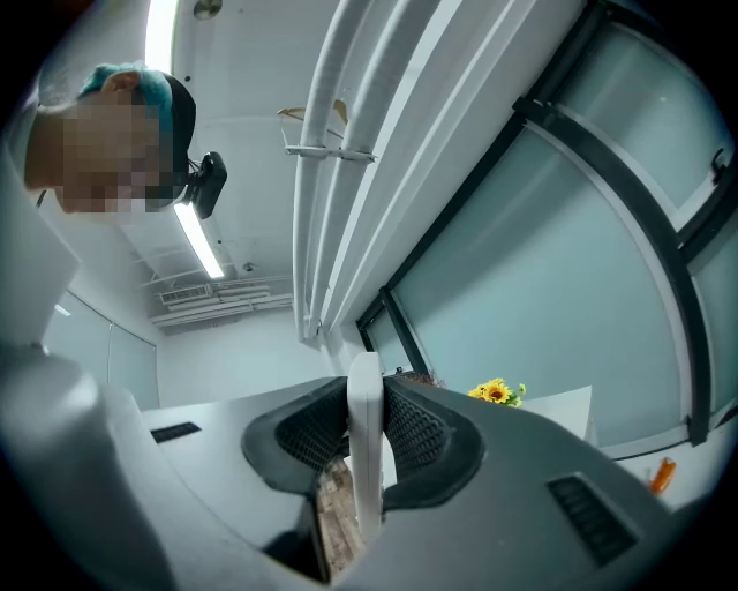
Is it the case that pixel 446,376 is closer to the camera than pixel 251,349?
Yes.
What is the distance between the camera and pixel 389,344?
1.97 m.
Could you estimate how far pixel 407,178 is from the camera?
0.82 m.
